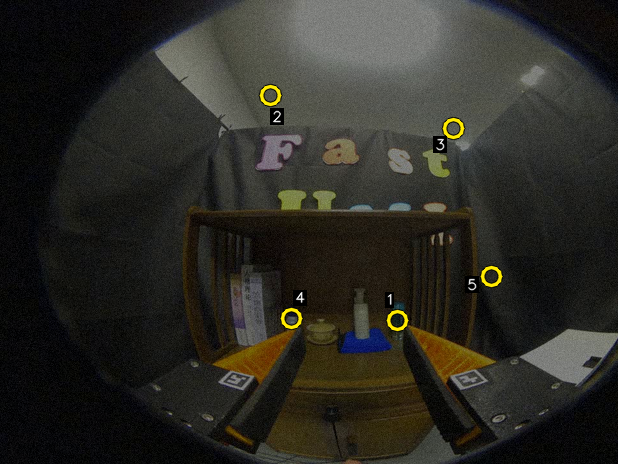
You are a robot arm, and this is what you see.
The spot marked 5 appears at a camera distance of 77.6 centimetres.
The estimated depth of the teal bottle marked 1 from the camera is 51.4 centimetres.
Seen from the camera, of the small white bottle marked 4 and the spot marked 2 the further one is the spot marked 2.
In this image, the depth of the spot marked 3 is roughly 208.3 centimetres.
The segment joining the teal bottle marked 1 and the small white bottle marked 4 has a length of 30.2 centimetres.
